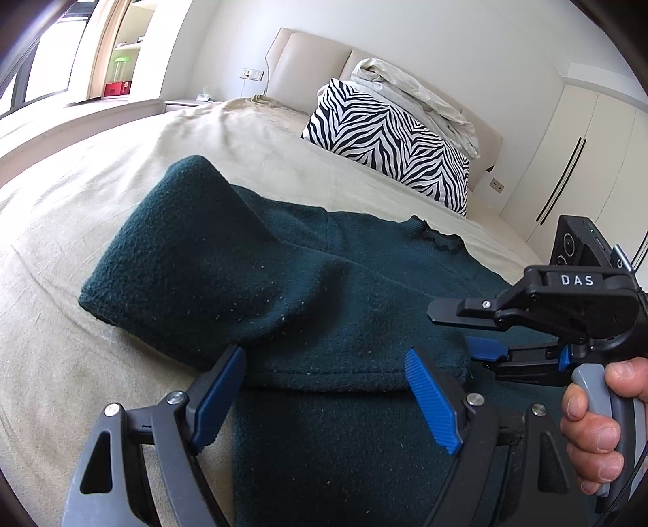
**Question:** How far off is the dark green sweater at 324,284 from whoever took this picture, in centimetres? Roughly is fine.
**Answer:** 17 centimetres

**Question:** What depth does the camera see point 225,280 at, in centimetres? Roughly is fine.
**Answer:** 13 centimetres

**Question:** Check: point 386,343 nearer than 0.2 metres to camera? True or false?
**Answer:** true

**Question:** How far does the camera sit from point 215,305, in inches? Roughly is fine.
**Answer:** 5 inches

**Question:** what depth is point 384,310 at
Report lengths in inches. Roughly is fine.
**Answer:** 7 inches

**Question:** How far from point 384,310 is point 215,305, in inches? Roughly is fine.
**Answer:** 4 inches

